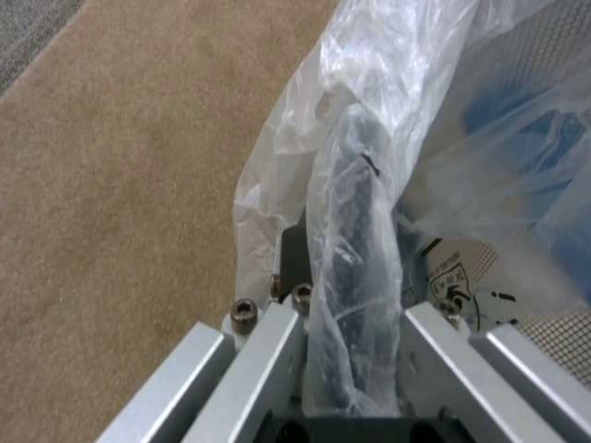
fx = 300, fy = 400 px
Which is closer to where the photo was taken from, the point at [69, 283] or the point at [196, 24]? the point at [69, 283]
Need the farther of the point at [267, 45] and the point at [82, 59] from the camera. the point at [267, 45]
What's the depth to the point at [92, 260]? around 0.366 m
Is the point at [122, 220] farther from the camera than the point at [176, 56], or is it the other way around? the point at [176, 56]
